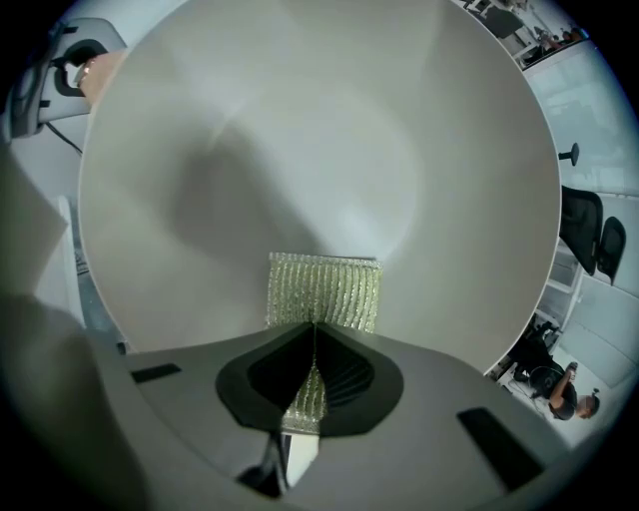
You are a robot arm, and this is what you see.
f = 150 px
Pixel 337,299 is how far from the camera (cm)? approx. 10.4 centimeters
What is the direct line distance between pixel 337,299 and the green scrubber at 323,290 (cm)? approx. 1.2 centimeters
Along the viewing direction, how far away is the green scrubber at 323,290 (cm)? approx. 10.5 centimeters
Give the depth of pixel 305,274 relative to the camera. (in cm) approx. 10.7 centimeters
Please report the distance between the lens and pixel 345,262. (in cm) approx. 11.0 centimeters
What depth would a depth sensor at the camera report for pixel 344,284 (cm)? approx. 10.6 centimeters
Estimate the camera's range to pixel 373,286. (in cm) approx. 10.5 centimeters
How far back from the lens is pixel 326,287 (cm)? approx. 10.5 centimeters
